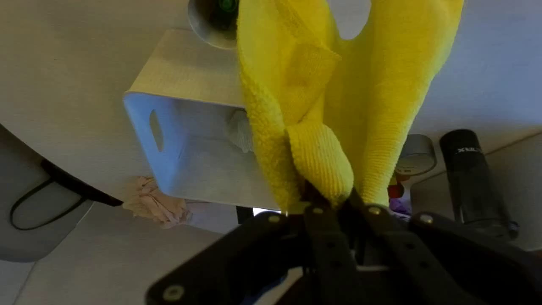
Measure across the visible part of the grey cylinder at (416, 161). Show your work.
Real size ≈ 9.6 cm
Opposite edges: (412, 176), (426, 136)
Apparent size = √((426 − 412)² + (176 − 136)²) = 42 px
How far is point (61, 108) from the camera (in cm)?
70.7
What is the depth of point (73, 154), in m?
0.87
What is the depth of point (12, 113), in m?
0.74
